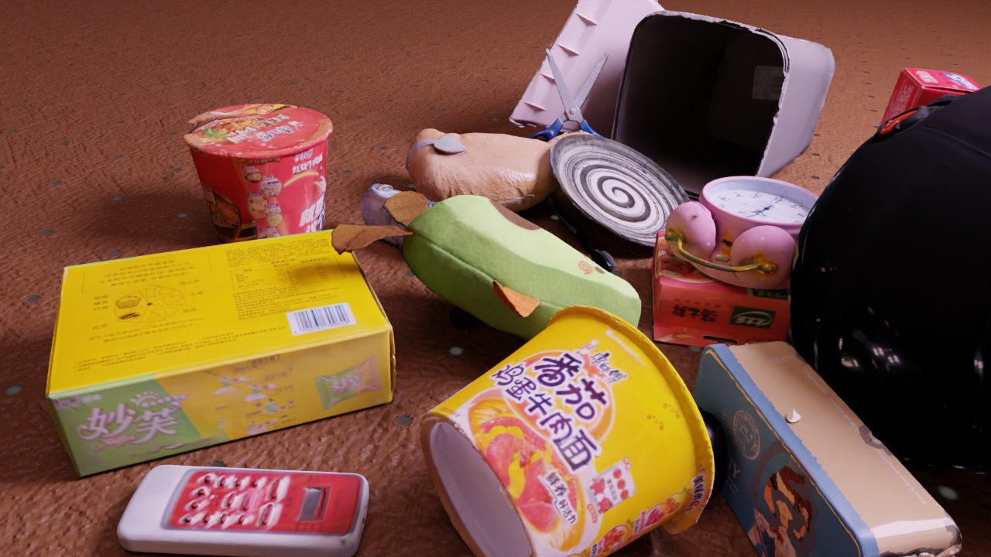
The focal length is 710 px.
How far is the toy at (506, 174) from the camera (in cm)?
79.3
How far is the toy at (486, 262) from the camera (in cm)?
55.7
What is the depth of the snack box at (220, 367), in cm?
51.5
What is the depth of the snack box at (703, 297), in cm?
62.5
